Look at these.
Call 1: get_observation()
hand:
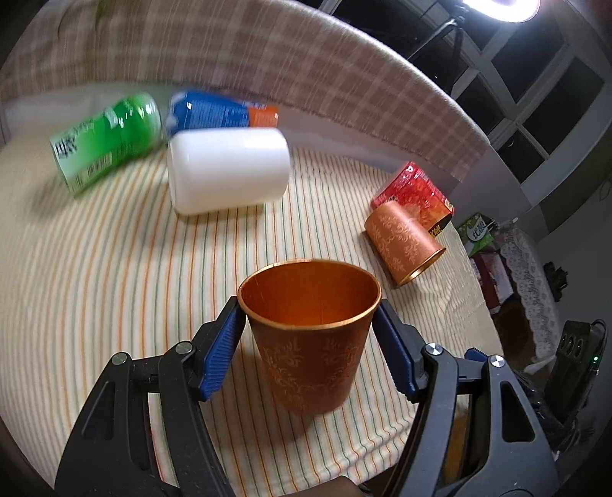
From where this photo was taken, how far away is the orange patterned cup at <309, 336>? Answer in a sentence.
The orange patterned cup at <309, 336> has a depth from the camera of 86 millimeters.
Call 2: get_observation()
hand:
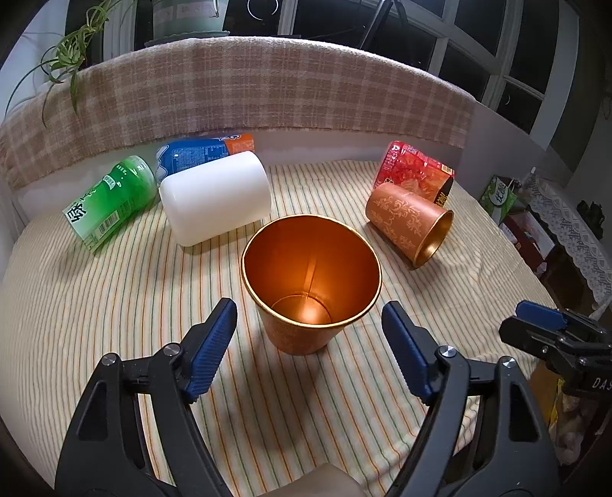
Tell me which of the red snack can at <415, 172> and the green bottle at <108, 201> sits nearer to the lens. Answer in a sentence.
From the camera's viewpoint, the closer of the red snack can at <415, 172> and the green bottle at <108, 201> is the green bottle.
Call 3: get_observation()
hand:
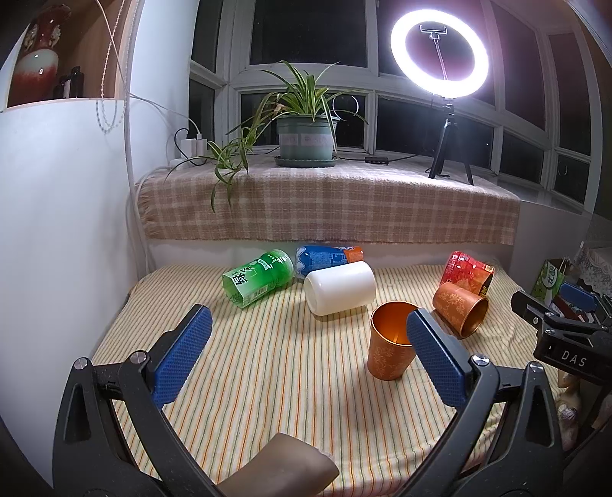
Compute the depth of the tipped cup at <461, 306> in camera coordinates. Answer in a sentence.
The tipped cup at <461, 306> lies at roughly 291 millimeters from the camera.
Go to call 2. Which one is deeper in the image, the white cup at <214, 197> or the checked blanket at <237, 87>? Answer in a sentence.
Given the checked blanket at <237, 87> and the white cup at <214, 197>, the farther one from the lens is the checked blanket.
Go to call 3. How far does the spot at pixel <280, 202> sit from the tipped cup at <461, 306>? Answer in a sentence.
Taking depth into account, the tipped cup at <461, 306> and the spot at pixel <280, 202> are 360 millimeters apart.
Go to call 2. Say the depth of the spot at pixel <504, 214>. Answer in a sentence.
The spot at pixel <504, 214> has a depth from the camera of 570 millimeters.
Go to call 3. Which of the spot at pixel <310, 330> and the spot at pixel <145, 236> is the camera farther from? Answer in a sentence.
Depth comparison of the spot at pixel <310, 330> and the spot at pixel <145, 236>: the farther is the spot at pixel <145, 236>.
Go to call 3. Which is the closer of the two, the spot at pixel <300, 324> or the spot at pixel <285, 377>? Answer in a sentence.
The spot at pixel <300, 324> and the spot at pixel <285, 377> differ in depth, and the closer of them is the spot at pixel <285, 377>.
